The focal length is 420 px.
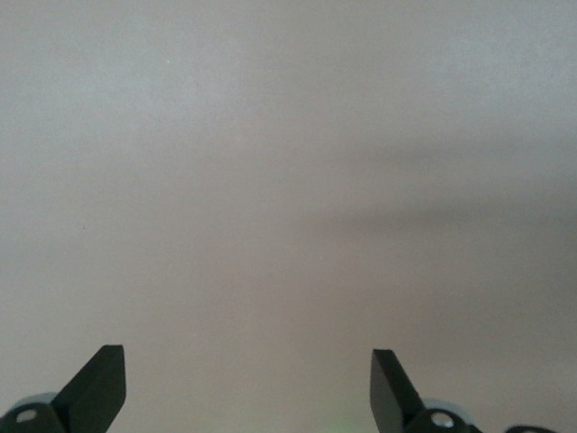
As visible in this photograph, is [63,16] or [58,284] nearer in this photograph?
[63,16]

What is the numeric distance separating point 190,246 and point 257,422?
31.8 cm

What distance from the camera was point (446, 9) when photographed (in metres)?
0.542

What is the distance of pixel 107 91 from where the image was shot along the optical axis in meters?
0.560

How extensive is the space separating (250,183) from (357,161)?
153 mm

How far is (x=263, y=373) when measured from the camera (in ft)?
2.178

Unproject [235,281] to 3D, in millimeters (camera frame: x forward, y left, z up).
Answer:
(627, 81, -97)

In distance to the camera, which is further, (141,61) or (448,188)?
(448,188)

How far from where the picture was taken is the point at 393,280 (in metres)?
0.628

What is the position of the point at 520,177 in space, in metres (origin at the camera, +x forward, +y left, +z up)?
(0.594, -0.324, 0.055)

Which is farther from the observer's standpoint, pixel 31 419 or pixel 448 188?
pixel 448 188

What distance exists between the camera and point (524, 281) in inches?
24.86

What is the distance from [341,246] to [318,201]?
0.077 meters

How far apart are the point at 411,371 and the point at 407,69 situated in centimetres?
45.5

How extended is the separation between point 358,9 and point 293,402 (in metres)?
0.591

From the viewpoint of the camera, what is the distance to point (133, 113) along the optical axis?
1.864 ft

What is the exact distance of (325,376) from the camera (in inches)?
26.21

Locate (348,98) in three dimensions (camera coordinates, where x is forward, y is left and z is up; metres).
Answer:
(0.567, -0.080, 0.159)

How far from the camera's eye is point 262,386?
2.195 ft

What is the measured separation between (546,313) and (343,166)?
1.268 ft

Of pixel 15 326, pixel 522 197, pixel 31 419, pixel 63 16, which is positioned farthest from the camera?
pixel 15 326

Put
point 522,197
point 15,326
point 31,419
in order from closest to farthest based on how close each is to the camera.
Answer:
1. point 31,419
2. point 522,197
3. point 15,326

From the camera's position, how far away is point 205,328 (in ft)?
2.115
